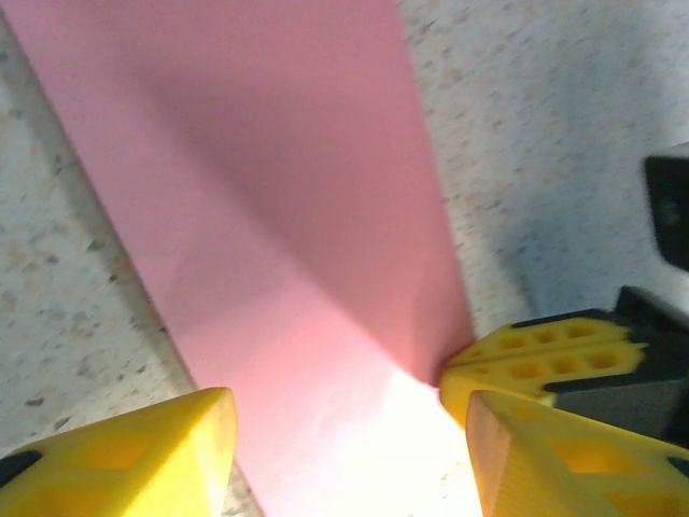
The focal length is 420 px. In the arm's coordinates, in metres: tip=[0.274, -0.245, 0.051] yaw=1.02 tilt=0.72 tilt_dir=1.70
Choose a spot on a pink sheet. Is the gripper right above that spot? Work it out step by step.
Pink sheet: at (248, 135)
Where the gripper would land: (278, 367)
Error right in the image ≈ -0.009 m
Error up in the image ≈ 0.067 m
Image right, in the arm's axes = (cos(yaw), sin(yaw)) = (cos(1.02), sin(1.02)) = (0.523, 0.852)
Image up, in the arm's axes = (-sin(yaw), cos(yaw)) = (-0.852, 0.523)
Move = error right × image right + error up × image up = -0.009 × (0.523, 0.852) + 0.067 × (-0.852, 0.523) = (-0.062, 0.027) m
New position = tip + move = (0.274, -0.245) + (-0.062, 0.027) = (0.212, -0.218) m
Length of the move = √((-0.062)² + 0.027²) = 0.068 m
Lined up (within 0.02 m)? 0.068 ≥ 0.02, so no
